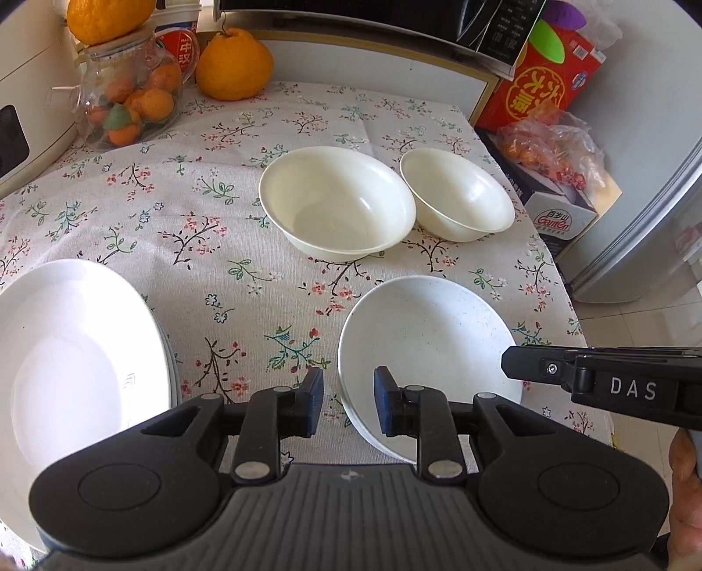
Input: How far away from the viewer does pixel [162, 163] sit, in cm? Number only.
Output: 24.5
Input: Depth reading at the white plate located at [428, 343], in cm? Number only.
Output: 19.0
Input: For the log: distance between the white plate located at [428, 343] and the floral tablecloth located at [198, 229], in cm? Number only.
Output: 18.7
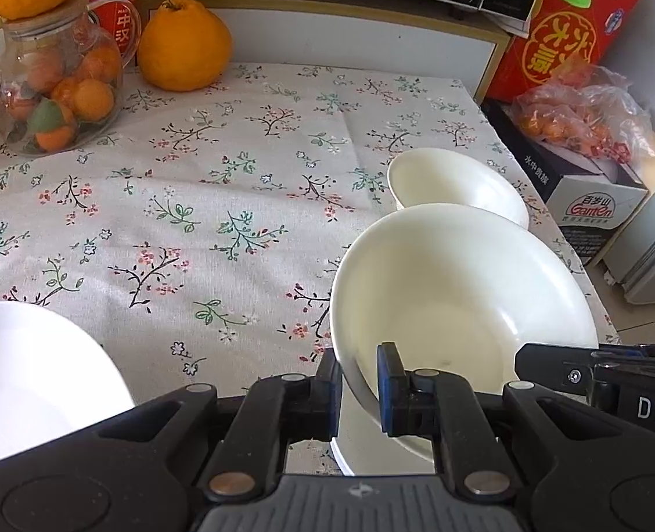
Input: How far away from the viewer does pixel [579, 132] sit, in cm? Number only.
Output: 59.2
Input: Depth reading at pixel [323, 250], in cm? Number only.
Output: 30.5
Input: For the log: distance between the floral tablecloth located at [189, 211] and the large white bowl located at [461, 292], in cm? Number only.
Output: 20.7
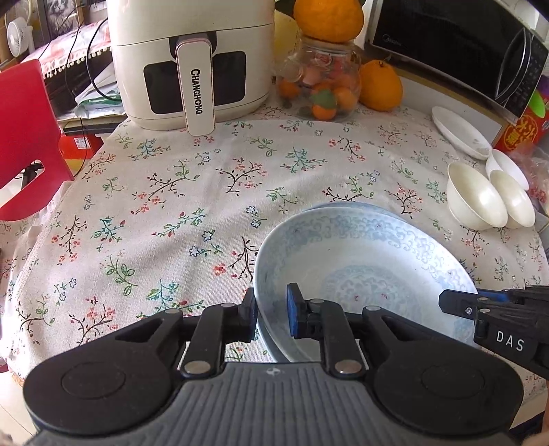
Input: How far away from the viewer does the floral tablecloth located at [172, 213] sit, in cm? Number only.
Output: 24.1
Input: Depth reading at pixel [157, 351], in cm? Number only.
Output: 6.4
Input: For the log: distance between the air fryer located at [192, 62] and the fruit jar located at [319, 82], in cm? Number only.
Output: 19.5
